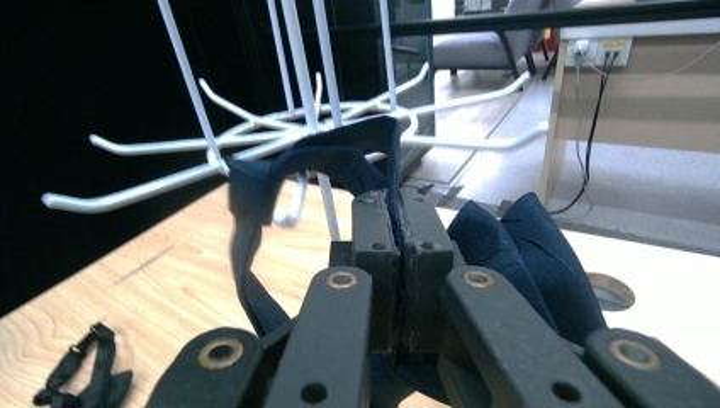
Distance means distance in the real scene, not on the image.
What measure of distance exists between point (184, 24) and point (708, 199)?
1978mm

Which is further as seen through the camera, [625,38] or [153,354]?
[625,38]

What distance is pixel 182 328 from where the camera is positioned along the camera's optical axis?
35.4cm

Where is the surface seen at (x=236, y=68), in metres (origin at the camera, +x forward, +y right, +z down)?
(1.329, -0.439, -0.491)

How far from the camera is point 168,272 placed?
0.435 meters

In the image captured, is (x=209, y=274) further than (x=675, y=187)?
No

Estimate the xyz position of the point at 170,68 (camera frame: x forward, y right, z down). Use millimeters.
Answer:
(1121, -573, -415)

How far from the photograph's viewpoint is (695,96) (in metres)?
1.063

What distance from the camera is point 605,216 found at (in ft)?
4.631

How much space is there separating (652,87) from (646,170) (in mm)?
700

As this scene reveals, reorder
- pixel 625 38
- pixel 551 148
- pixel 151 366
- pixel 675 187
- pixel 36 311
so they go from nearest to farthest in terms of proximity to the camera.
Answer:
pixel 151 366, pixel 36 311, pixel 625 38, pixel 551 148, pixel 675 187

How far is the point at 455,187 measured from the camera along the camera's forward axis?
1.765 metres

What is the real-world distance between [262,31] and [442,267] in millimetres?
1412

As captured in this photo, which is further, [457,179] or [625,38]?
[457,179]

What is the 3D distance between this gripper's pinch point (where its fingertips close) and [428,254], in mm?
35

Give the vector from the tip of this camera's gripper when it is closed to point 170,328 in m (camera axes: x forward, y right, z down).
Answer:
(0.244, -0.191, 0.113)

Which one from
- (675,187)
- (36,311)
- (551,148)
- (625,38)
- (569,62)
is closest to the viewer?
(36,311)

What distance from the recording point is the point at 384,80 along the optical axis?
1435 mm

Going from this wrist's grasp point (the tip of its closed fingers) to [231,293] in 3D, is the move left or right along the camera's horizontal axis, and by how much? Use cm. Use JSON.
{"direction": "left", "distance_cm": 14.2}

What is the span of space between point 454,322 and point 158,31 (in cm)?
128.1

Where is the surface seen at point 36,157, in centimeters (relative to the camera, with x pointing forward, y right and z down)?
(87.1, -76.6, -11.3)

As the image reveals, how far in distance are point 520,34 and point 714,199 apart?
200.0 cm

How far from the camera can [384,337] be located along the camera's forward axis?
83 millimetres

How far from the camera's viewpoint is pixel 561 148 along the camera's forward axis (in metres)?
1.444

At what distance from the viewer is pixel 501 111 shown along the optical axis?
2.441 meters

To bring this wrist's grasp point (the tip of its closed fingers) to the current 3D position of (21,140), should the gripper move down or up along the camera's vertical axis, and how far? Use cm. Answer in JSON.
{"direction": "up", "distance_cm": 15.7}

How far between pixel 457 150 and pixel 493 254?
6.937 feet
